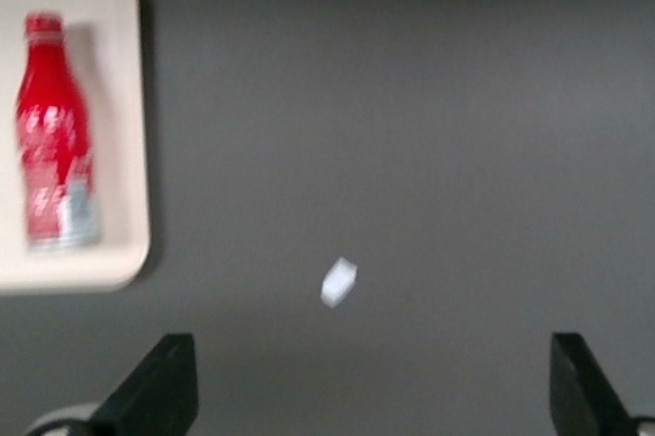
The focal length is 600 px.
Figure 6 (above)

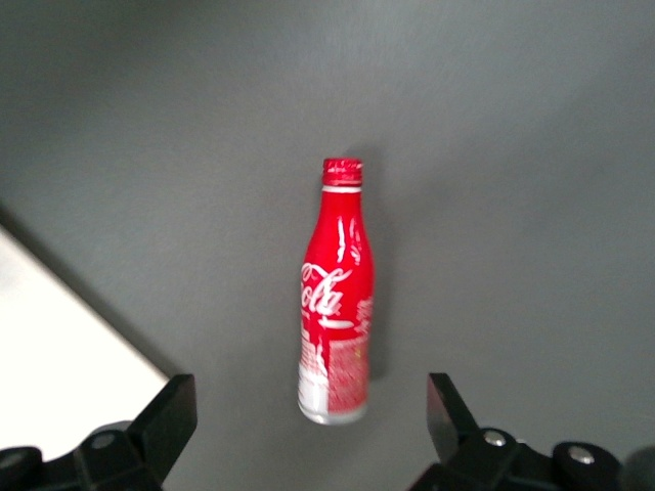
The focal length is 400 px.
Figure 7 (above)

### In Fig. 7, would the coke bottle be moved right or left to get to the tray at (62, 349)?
left

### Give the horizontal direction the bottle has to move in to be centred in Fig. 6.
right

